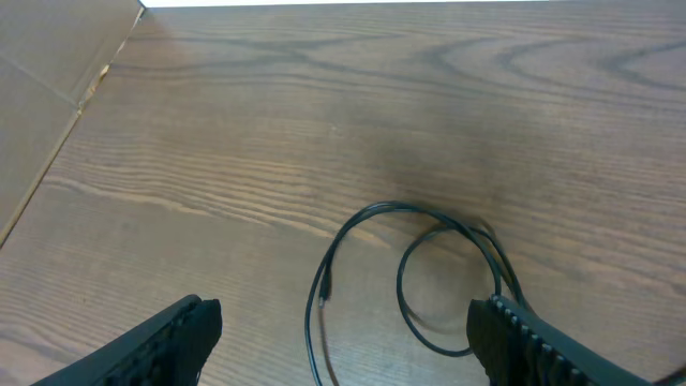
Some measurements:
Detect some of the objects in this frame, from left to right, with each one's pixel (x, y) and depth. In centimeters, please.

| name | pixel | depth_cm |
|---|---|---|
| brown cardboard box | [51, 52] | 49.5 |
| black cable | [323, 278] | 35.8 |

